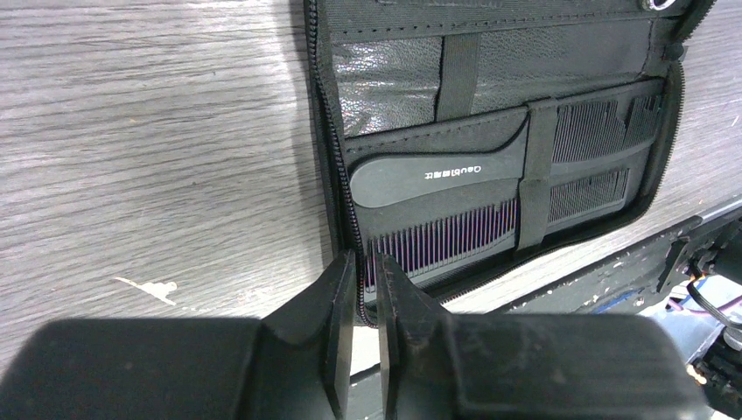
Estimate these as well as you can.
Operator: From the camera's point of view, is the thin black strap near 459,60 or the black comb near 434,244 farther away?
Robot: The black comb.
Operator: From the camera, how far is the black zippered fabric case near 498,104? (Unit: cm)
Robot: Approx. 16.9 cm.
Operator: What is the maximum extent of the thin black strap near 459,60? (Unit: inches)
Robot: Approx. 1.3 in.
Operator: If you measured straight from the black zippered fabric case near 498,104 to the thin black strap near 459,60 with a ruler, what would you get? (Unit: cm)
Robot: Approx. 3.1 cm.
